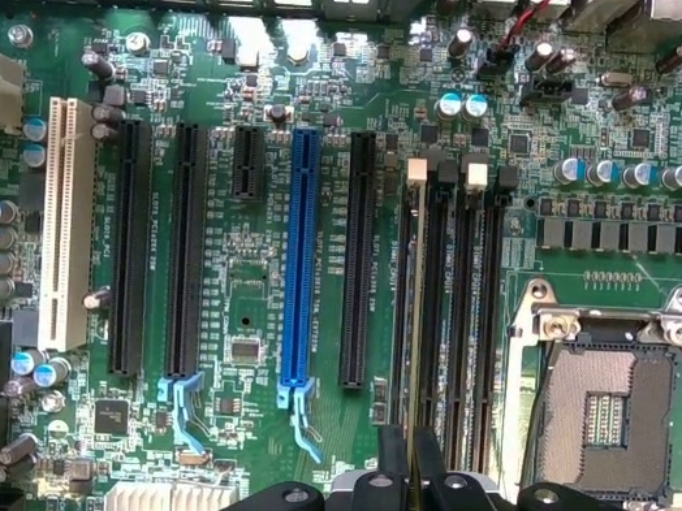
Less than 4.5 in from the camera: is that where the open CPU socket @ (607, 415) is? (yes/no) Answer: No
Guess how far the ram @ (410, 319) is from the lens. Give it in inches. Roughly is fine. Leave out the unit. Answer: 7
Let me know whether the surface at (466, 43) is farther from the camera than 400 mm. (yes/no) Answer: No
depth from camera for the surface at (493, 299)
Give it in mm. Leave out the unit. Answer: 187
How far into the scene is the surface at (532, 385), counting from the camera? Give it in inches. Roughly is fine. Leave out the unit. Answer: 7
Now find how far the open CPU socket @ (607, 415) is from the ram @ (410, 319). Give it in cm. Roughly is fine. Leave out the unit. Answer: 8
